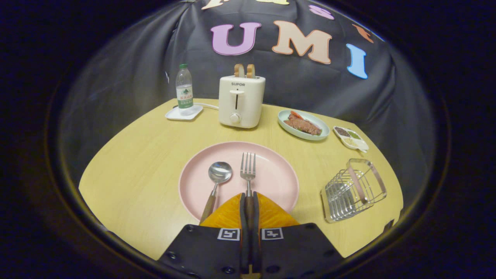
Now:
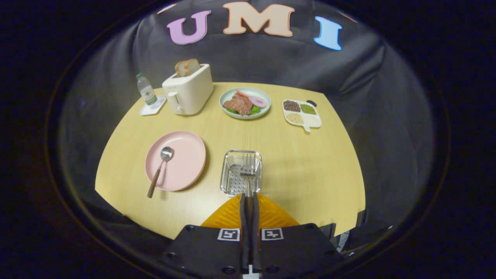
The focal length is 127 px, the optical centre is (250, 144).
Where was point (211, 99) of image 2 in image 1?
[264, 118]
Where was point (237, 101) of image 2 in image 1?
[300, 121]
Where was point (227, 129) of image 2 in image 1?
[297, 148]
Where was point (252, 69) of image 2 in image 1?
[294, 95]
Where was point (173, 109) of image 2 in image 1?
[223, 117]
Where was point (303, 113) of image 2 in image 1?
[353, 138]
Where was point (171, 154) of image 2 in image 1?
[230, 173]
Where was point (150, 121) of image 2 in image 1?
[181, 127]
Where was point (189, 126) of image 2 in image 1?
[246, 141]
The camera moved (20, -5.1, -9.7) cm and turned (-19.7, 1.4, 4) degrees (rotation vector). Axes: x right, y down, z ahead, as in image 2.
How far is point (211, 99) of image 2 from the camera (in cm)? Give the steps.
In image 1: (264, 118)
Lens distortion: too large to triangulate
Depth by eye ≈ 52.2 cm
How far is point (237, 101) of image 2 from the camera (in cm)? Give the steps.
In image 1: (300, 121)
Lens distortion: too large to triangulate
Depth by eye ≈ 45.8 cm
